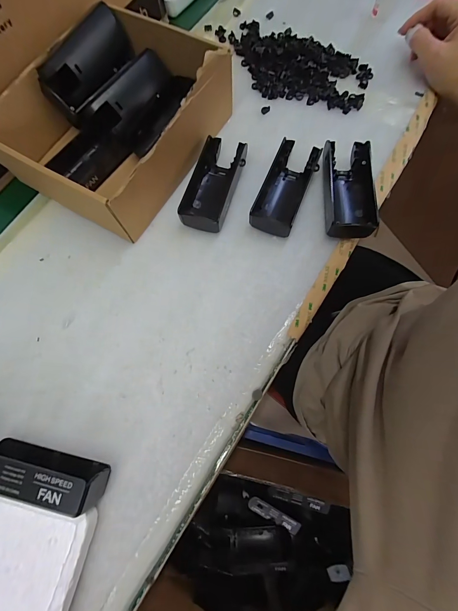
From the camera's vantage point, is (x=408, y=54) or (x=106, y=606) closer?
(x=106, y=606)

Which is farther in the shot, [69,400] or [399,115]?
[399,115]

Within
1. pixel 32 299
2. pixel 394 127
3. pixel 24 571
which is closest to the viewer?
pixel 24 571

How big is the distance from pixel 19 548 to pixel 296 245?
1.140ft

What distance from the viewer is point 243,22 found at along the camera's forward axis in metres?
0.397

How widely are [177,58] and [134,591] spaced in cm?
51.0

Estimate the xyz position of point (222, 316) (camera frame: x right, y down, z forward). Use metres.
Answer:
(-0.007, 0.011, 0.283)

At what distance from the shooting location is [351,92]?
1.154 ft

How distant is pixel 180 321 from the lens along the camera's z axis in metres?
0.284

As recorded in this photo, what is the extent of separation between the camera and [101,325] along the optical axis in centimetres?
28.6

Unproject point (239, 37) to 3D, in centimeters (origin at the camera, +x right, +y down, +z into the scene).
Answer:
(1.4, -36.2, 39.1)

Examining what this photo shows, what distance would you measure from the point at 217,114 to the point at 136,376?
302mm

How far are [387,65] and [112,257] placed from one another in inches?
15.91

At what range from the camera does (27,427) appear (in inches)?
10.28

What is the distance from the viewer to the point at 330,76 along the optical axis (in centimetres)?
35.9

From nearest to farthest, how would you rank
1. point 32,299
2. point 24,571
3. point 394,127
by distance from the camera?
point 24,571 < point 32,299 < point 394,127

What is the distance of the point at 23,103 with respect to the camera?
0.304 meters

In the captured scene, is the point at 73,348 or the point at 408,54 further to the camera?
the point at 408,54

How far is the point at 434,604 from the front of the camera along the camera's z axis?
0.139 metres

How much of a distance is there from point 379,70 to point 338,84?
53 millimetres

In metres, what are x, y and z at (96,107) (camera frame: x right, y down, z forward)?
(-0.142, -0.212, 0.311)

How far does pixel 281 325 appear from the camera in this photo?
27.8cm

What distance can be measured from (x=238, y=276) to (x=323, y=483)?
449 millimetres
